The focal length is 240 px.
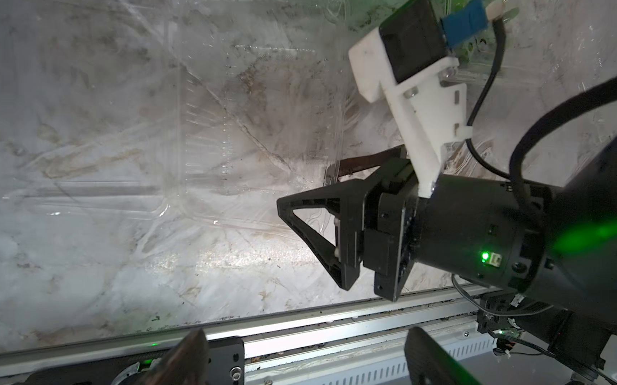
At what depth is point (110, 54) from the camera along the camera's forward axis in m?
0.213

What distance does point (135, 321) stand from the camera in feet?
0.806

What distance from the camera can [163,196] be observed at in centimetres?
24.0

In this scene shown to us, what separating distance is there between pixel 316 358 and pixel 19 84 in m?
0.401

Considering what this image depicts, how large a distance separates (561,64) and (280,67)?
472mm

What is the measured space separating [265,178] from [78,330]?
0.228m

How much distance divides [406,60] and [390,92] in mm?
15

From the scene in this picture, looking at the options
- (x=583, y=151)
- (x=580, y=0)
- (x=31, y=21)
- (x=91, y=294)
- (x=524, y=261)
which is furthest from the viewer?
(x=583, y=151)

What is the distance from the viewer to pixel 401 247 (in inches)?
5.49

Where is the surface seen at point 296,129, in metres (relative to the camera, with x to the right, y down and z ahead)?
(-0.014, -0.065, 0.274)

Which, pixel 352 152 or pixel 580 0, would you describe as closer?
pixel 352 152

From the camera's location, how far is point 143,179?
0.232 m

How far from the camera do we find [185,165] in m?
0.242

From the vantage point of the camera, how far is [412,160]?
14.0 cm

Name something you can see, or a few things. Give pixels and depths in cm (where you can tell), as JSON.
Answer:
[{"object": "empty clear container", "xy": [251, 129]}, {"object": "metal rail", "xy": [304, 327], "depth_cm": 31.5}]

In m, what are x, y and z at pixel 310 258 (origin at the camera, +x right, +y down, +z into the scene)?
(0.002, 0.078, 0.302)

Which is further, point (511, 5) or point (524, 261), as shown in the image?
point (511, 5)

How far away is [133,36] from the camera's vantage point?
0.216 meters
